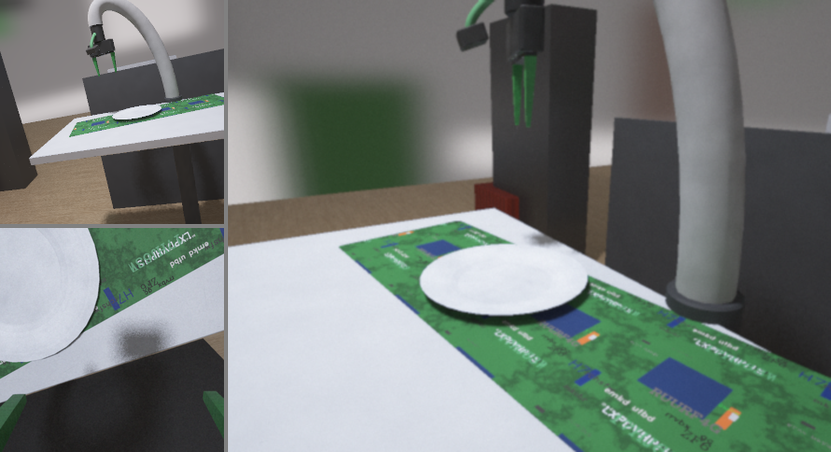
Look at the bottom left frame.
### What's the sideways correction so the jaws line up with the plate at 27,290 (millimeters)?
106 left

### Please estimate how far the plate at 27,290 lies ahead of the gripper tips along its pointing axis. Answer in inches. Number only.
7.9

